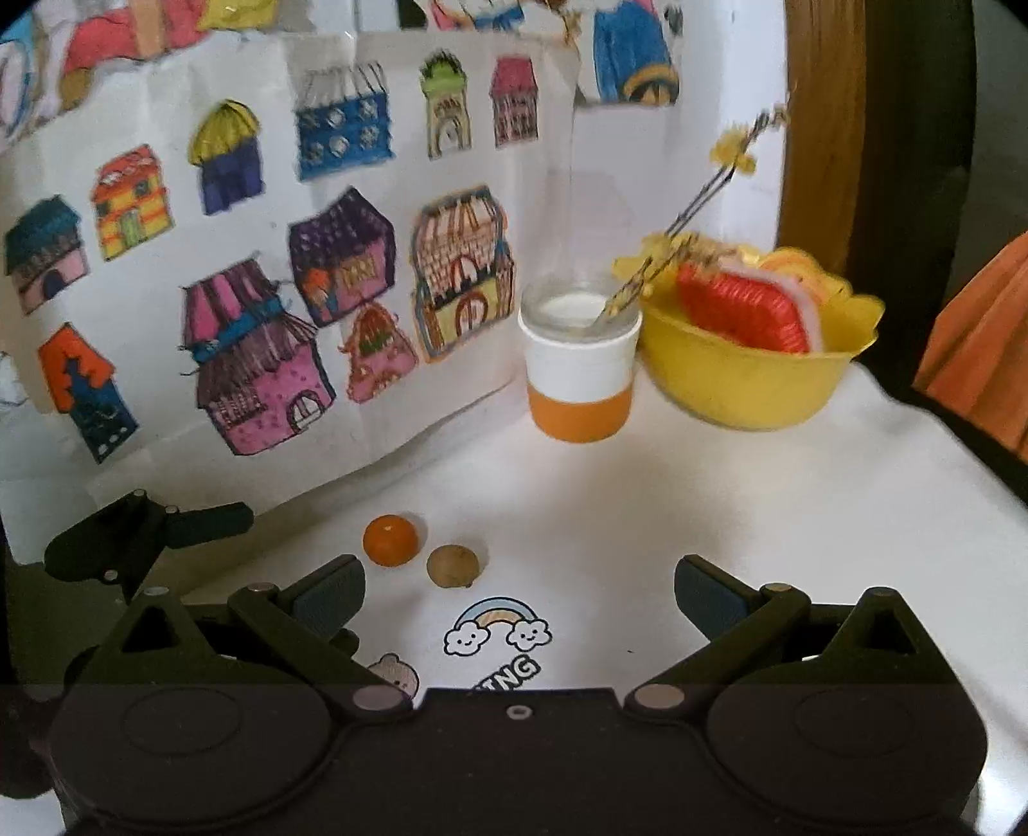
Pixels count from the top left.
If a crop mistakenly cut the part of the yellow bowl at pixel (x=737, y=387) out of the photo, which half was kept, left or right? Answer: left
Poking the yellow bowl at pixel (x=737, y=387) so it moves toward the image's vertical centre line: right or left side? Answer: right
